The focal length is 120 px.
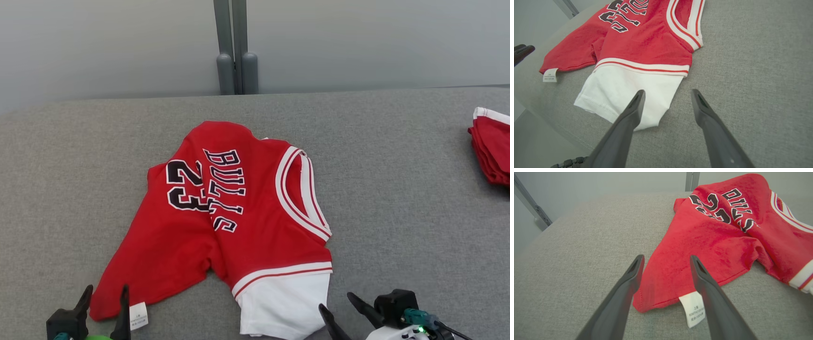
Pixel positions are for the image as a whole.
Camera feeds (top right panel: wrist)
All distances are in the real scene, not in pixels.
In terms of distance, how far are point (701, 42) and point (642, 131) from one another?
14.8cm

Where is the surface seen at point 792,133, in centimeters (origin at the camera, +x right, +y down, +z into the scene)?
(12.1, 4.6, 10.2)

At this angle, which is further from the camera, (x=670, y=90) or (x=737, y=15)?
(x=737, y=15)

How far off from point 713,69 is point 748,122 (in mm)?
71

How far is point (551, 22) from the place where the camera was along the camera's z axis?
2.331 feet

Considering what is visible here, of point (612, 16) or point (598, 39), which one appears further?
point (612, 16)

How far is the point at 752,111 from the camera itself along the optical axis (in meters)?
0.12

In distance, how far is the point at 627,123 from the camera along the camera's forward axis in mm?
76

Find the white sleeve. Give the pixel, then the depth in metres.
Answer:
[626,93], 0.145 metres

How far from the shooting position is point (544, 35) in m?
0.69

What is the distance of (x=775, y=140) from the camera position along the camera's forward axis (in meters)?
0.10

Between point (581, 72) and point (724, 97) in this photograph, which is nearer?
point (724, 97)

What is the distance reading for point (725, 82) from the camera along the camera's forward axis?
14.0 cm

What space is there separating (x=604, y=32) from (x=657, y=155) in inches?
9.95

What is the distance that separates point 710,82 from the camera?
14.5 centimetres

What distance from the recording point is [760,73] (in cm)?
13.4

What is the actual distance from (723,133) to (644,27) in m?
0.20

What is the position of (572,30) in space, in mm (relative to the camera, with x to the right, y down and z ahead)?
(-295, -176, 364)
